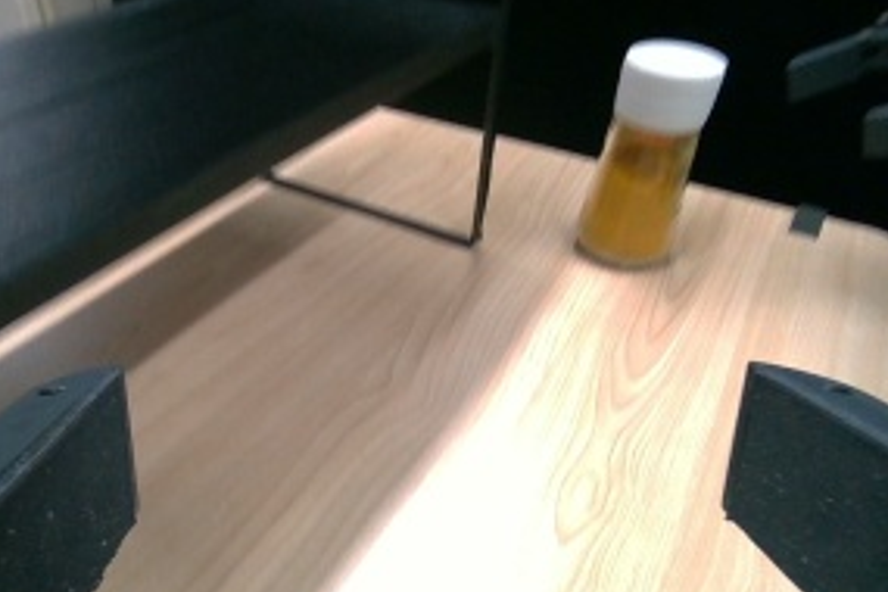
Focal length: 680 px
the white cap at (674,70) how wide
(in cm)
Approximately 7.0 cm.
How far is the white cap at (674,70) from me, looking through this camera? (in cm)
Approximately 49.4 cm.
